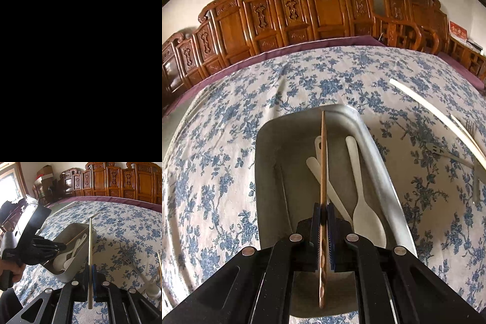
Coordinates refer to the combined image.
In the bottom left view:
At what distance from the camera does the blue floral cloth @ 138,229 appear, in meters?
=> 0.298 m
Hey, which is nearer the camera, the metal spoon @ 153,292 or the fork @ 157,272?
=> the metal spoon
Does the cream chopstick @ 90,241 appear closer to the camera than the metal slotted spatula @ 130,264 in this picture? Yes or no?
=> yes
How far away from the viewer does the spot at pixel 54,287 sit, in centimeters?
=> 21.7 cm
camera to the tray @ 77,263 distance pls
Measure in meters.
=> 0.223 m
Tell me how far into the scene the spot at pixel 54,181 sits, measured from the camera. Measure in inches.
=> 62.5 in
